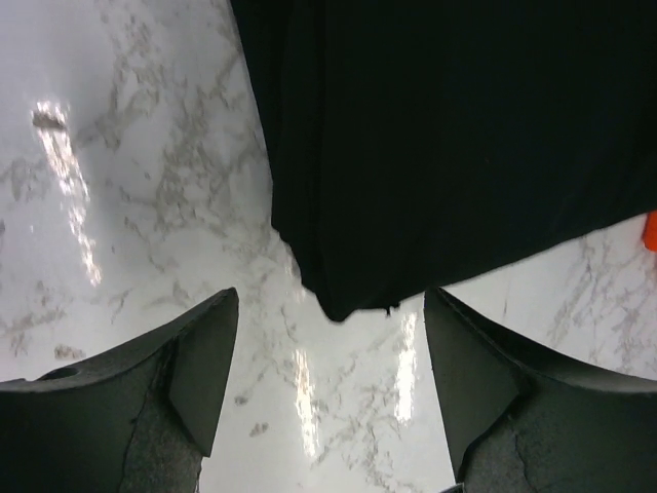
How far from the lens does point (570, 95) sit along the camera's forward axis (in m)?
0.21

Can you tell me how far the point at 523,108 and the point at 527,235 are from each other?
0.08 metres

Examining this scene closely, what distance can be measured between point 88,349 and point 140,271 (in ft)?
0.13

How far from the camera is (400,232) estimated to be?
0.653 feet

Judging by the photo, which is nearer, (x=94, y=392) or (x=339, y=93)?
(x=94, y=392)

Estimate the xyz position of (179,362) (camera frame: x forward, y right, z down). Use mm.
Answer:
(92, -36, 26)

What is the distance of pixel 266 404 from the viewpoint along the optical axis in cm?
21.4

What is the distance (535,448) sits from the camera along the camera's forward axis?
0.07 m

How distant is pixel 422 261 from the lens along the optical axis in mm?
213

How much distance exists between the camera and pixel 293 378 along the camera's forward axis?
0.21 meters

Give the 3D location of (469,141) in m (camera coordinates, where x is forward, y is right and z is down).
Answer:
(0.197, 0.067, -0.053)

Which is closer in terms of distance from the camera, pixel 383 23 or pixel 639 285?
pixel 383 23

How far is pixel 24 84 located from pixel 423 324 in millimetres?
211

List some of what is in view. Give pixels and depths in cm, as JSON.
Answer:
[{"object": "black shirt", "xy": [441, 134], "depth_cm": 19.0}]

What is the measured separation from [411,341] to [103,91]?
0.20 meters

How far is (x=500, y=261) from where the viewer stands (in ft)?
0.79

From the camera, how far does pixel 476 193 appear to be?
0.693 ft

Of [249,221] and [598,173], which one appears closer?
[249,221]
